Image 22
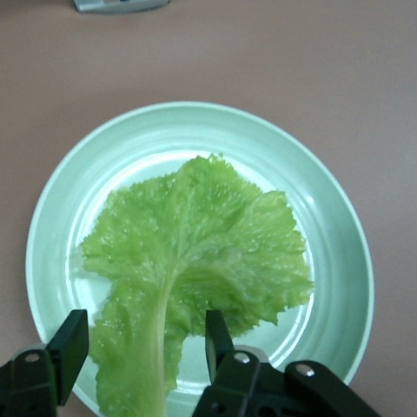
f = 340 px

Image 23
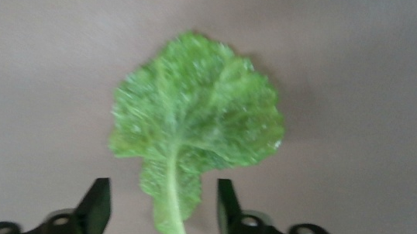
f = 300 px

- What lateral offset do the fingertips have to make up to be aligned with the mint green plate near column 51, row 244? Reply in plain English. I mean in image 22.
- 2.0 inches to the left to line up with the mint green plate near column 51, row 244.
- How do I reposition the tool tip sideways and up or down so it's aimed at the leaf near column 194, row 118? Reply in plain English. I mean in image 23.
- It needs 0.8 inches to the right and 1.5 inches up.
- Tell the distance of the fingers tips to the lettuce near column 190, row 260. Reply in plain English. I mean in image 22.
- The lettuce near column 190, row 260 is 1.9 inches away.
